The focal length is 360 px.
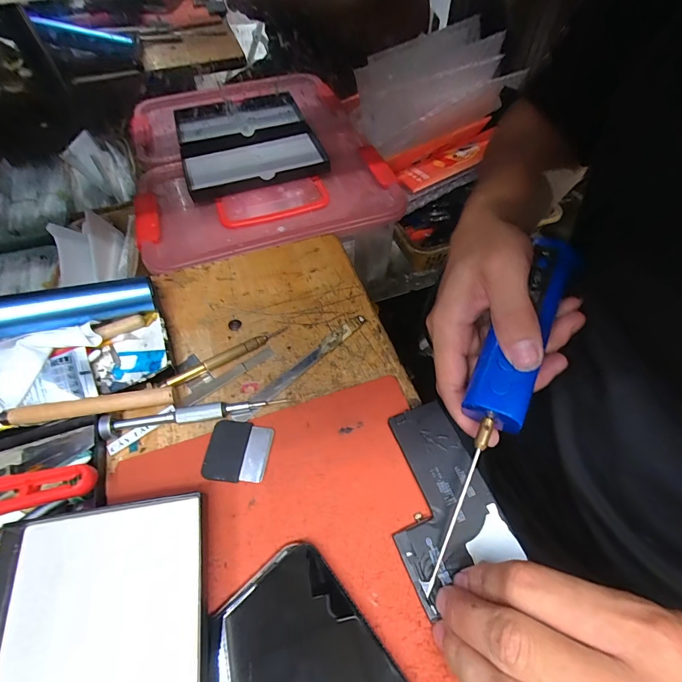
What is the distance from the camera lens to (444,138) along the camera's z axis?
0.50m

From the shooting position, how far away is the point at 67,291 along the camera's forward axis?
267 millimetres

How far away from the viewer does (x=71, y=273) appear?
416mm

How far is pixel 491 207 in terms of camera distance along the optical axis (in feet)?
0.87

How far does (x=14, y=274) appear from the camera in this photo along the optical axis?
45.7cm

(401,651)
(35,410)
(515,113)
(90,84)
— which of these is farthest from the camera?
(90,84)

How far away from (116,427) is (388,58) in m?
0.51

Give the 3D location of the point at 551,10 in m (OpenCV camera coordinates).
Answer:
(0.269, -0.421, 0.462)

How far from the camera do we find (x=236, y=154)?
0.48m

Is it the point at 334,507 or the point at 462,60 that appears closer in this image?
the point at 334,507

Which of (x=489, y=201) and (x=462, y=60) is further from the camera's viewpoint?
(x=462, y=60)

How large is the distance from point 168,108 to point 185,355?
45.1 cm

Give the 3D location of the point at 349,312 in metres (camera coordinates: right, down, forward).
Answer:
(0.007, -0.025, 0.312)

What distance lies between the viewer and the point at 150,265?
384 mm

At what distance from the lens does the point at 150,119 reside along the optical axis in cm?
53.9

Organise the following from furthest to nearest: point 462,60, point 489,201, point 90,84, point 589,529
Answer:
point 90,84, point 462,60, point 589,529, point 489,201

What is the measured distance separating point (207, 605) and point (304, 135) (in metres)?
0.52

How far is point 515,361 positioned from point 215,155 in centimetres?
44.8

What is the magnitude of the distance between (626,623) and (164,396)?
26.6 centimetres

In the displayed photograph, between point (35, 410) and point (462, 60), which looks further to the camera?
point (462, 60)

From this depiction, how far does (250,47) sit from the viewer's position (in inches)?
38.69

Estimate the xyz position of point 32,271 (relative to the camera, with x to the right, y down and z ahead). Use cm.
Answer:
(-39.3, -8.8, 46.0)

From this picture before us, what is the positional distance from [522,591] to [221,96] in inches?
26.22
